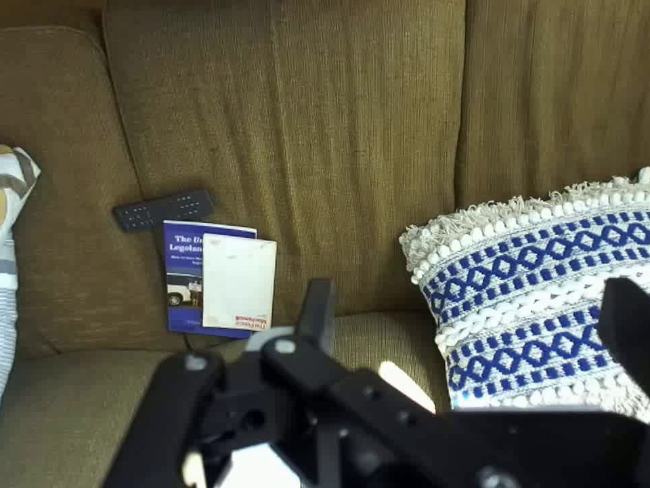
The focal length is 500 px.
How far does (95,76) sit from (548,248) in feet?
2.430

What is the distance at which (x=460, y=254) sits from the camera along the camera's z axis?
0.773 meters

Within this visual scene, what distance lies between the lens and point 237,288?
3.027 ft

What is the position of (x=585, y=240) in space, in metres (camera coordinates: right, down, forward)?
(0.392, -0.005, 0.717)

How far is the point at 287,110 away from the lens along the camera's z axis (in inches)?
30.75

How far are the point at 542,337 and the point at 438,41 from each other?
0.460m

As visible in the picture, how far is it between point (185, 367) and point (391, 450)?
5.0 cm

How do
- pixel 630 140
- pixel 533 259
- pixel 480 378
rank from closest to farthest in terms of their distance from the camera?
1. pixel 480 378
2. pixel 533 259
3. pixel 630 140

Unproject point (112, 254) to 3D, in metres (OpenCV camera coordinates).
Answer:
(-0.374, 0.019, 0.919)

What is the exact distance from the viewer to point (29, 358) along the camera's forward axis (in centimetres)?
101.2

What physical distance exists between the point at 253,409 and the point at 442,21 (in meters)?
0.740

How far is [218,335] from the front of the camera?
3.179ft

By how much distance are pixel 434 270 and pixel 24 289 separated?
74.0 cm

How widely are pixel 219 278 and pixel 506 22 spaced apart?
2.088 ft

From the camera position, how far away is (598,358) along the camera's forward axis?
24.36 inches

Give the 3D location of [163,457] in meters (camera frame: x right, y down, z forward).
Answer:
(-0.027, 0.035, 0.085)

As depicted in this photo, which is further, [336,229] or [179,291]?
[179,291]

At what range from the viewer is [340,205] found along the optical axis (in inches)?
33.37

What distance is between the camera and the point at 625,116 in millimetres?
765

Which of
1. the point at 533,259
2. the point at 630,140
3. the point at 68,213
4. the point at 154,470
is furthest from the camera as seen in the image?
the point at 68,213

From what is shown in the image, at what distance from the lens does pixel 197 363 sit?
0.109 metres

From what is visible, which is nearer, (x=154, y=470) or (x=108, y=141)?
(x=154, y=470)

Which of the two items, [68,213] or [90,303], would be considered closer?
[68,213]
